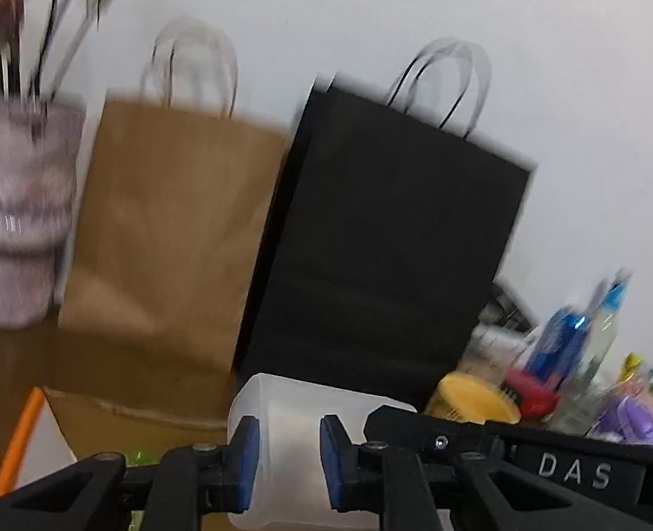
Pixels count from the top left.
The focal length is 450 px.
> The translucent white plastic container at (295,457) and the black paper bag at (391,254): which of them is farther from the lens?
the black paper bag
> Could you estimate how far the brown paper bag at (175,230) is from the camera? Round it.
roughly 45 cm
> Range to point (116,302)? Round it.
roughly 45 cm
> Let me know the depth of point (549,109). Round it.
roughly 57 cm
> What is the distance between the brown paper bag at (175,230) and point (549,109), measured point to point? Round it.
roughly 54 cm
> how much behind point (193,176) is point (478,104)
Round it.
roughly 11 cm
